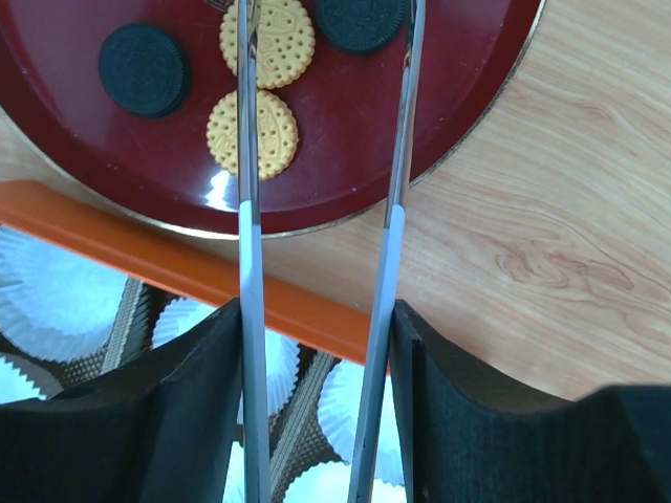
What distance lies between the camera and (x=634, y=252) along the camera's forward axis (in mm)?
259

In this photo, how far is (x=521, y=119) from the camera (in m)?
0.244

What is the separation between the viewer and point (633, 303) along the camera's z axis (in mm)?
266

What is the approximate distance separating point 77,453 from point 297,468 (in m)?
0.260

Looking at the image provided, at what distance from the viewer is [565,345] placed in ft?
0.900

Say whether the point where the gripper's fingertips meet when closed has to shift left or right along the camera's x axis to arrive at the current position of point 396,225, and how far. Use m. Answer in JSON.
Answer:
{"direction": "right", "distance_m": 0.025}

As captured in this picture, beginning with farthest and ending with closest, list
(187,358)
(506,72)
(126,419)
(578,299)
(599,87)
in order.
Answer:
(578,299) → (599,87) → (506,72) → (187,358) → (126,419)

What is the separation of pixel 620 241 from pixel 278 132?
203 millimetres

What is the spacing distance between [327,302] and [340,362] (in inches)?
1.39

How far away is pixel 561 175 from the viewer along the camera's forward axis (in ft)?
0.822

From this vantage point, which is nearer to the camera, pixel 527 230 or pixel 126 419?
pixel 126 419

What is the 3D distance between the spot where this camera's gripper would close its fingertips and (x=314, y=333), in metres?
0.078

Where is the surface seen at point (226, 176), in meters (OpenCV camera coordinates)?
(-0.061, -0.042, 0.255)

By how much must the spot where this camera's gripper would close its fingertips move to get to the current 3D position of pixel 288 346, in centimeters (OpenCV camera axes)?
(-2.1, 3.5, 10.6)

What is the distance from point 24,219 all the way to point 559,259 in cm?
28.6

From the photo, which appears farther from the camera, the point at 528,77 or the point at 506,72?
the point at 528,77

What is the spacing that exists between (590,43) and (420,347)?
0.221 meters

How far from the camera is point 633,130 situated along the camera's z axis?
24.3 cm

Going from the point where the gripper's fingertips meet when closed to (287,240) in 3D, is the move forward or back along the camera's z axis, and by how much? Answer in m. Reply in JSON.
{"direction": "forward", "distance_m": 0.118}

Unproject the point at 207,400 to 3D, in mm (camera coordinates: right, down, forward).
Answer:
(-27, 31, 95)

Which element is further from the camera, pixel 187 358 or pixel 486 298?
pixel 486 298

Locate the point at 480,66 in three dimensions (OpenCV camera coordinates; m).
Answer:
(0.077, -0.098, 0.236)

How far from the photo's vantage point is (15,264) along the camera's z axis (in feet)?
0.872

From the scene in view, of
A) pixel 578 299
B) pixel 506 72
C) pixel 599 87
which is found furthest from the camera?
pixel 578 299

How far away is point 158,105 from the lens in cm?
23.6

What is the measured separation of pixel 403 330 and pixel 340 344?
11.6cm

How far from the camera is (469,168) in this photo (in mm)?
252
